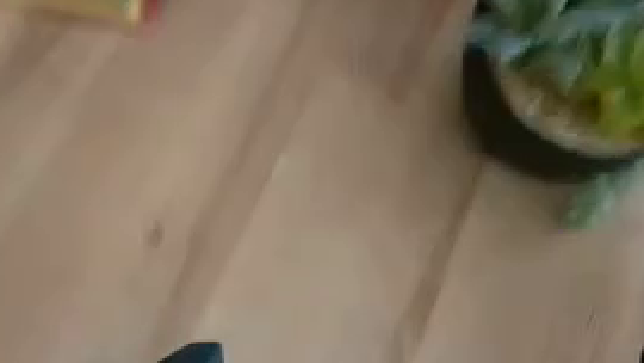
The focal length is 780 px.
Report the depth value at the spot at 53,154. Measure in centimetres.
~32.5 cm
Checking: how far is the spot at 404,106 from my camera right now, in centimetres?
~36.4 cm
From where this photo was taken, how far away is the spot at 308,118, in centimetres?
~35.2 cm
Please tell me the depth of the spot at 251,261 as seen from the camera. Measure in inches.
~12.6 in
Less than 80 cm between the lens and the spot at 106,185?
Yes
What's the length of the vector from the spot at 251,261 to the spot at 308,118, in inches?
~2.9 in
